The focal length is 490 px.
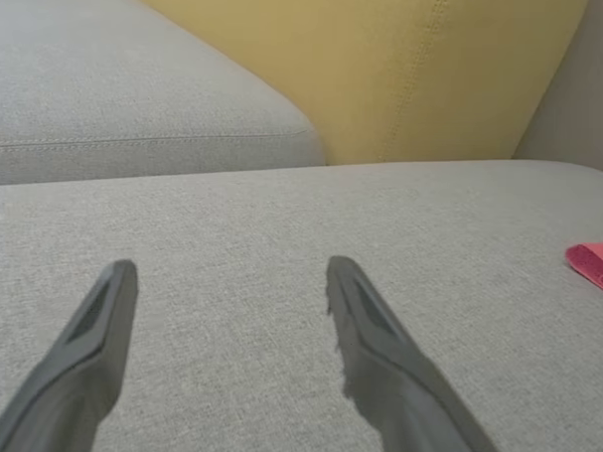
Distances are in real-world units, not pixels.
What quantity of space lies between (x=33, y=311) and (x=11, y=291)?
1.8cm

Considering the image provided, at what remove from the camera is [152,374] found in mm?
187

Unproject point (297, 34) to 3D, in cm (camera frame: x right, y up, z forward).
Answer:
(-0.7, 29.3, 74.9)

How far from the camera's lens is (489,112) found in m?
0.70

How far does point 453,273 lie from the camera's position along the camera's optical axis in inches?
11.98

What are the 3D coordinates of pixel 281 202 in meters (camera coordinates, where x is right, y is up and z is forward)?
(-0.015, 0.017, 0.348)

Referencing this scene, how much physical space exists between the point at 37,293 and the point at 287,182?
8.58 inches

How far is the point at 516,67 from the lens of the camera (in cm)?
68.0

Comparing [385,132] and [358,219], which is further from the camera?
[385,132]

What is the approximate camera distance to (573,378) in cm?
25.0

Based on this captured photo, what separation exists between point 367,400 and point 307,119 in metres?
0.62

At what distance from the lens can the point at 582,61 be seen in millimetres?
747

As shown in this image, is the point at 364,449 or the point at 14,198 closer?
the point at 364,449

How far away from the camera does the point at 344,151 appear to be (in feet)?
2.31

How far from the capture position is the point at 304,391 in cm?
20.0

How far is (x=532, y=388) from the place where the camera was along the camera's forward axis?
23.7 centimetres

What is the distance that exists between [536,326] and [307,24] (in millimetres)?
584

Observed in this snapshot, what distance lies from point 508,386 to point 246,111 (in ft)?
1.49

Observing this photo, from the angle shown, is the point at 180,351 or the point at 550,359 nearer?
the point at 180,351

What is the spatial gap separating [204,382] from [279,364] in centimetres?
3.5

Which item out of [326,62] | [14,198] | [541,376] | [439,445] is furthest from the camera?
[326,62]

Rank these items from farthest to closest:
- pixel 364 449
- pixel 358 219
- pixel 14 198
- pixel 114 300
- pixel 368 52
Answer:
pixel 368 52
pixel 358 219
pixel 14 198
pixel 364 449
pixel 114 300

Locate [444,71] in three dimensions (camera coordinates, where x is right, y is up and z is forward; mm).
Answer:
(172, 189, 624)
